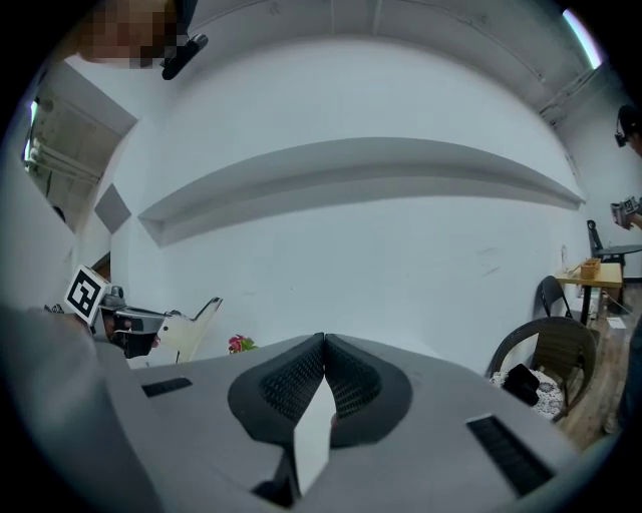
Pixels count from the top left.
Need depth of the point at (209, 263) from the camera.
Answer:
58.0 centimetres
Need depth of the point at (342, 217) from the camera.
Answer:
55.7 centimetres
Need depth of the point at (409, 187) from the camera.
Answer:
55.2 centimetres
